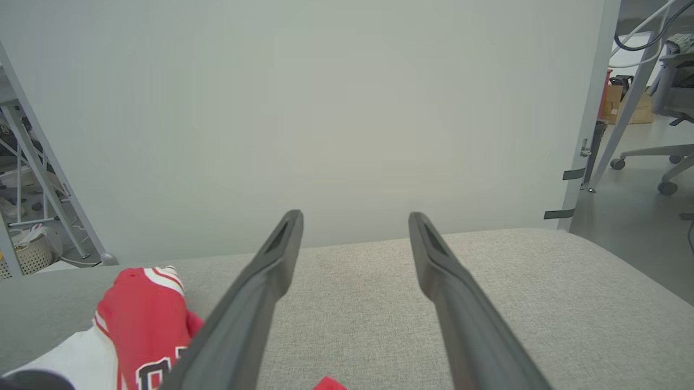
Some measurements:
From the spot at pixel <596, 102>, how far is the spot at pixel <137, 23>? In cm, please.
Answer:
83 cm
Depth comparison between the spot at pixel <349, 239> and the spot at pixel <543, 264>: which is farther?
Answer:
The spot at pixel <349, 239>
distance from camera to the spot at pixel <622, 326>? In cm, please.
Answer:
23 cm
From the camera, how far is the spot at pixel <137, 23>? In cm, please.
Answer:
46 cm
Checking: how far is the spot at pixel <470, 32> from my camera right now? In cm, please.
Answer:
43 cm
